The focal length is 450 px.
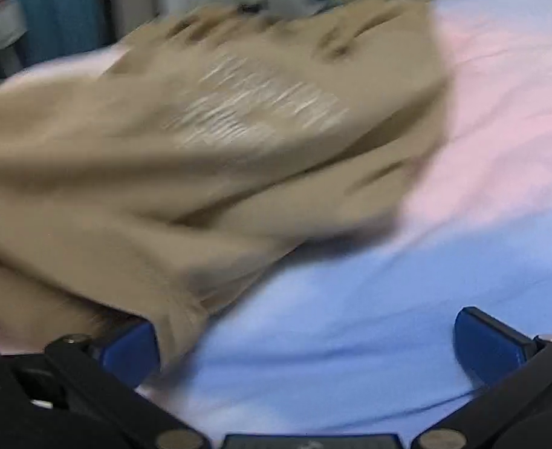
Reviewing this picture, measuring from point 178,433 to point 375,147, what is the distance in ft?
0.57

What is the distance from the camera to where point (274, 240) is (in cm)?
18.9

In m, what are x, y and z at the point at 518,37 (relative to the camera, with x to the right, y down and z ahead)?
(0.247, -0.192, 0.383)

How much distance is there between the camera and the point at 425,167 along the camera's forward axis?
0.820 feet

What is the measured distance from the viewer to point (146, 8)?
1.04 m

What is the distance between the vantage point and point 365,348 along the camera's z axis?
158mm

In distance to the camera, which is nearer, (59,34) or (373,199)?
(373,199)

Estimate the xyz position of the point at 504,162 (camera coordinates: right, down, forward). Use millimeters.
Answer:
(136, -36, 241)

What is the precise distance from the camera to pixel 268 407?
5.76 inches

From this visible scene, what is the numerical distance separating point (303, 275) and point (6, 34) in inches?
68.36

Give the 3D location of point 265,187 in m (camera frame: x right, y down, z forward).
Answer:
(-0.004, -0.015, 0.188)

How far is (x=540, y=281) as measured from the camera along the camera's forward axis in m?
0.17

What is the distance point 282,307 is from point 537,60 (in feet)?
1.13

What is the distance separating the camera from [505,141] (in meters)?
0.26

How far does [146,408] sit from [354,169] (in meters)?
0.15

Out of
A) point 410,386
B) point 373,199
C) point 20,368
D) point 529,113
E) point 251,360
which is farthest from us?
point 529,113

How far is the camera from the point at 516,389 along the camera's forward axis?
2.67 inches

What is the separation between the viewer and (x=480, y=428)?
5.9cm

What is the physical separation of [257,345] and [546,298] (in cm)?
12.0

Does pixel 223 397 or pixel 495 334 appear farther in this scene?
pixel 223 397

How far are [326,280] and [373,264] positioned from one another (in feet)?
0.08

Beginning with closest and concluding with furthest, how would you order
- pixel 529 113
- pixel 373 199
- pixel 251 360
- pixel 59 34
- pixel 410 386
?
pixel 410 386
pixel 251 360
pixel 373 199
pixel 529 113
pixel 59 34

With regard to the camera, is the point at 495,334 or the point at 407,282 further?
the point at 407,282
